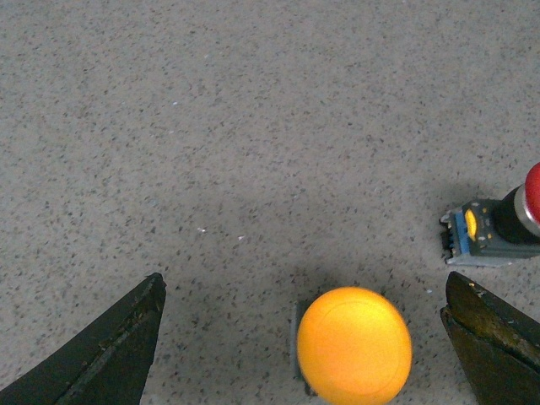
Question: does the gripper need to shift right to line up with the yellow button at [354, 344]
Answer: yes

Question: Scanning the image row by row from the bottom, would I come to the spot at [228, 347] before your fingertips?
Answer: yes

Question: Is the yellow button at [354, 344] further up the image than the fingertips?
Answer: no

